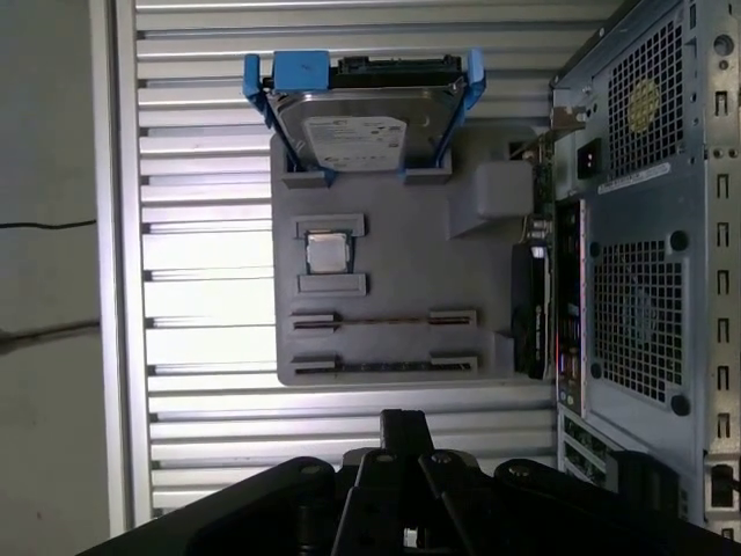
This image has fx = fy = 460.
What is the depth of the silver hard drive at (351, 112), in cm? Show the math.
True span ≈ 10.9 cm
Endpoints: (262, 112), (464, 112)
Span in pixels = 464 - 262 = 202 px
Distance = focal length · true span / span in pixels = 460 · 10.9 / 202 = 24.8 cm
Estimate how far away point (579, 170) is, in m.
0.349
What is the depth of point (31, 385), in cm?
116.7
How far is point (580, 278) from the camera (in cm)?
32.8
